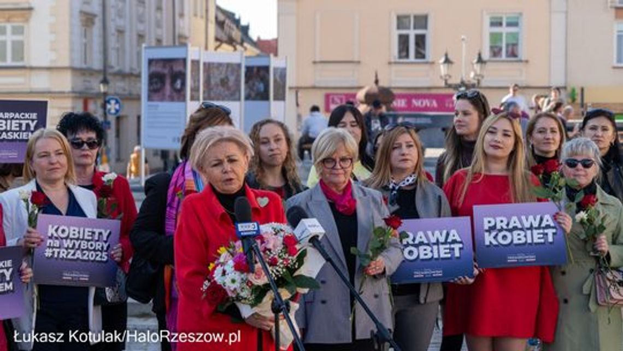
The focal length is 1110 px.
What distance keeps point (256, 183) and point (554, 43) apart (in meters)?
29.4

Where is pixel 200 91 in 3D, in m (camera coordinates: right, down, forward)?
(-2.40, -1.81, 23.98)

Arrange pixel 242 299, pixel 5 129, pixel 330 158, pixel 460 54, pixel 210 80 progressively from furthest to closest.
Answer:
1. pixel 460 54
2. pixel 210 80
3. pixel 5 129
4. pixel 330 158
5. pixel 242 299

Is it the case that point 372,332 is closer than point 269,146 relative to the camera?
Yes

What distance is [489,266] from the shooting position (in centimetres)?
659

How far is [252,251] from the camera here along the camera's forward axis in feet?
15.7

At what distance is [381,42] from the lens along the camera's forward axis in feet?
117

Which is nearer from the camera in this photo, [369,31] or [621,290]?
[621,290]

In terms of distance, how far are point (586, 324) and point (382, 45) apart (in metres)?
29.4

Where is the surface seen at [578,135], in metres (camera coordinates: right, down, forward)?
(2.14, -0.32, 8.88)

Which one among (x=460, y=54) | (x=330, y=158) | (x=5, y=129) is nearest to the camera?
(x=330, y=158)

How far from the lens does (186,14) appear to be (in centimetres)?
6600

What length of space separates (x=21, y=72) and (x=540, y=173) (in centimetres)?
4351

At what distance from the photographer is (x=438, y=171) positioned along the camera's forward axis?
26.4 feet

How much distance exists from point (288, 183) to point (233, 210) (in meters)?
1.74

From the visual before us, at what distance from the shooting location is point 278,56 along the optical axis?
3425cm

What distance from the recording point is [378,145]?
7.33 m

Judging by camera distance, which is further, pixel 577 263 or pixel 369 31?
pixel 369 31

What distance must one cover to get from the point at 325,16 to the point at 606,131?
27.7m

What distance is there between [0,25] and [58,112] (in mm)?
4918

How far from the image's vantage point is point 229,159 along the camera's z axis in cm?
532

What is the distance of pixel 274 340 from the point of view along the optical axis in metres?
5.24

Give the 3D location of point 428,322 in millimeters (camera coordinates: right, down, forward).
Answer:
(712, 895, 6738)
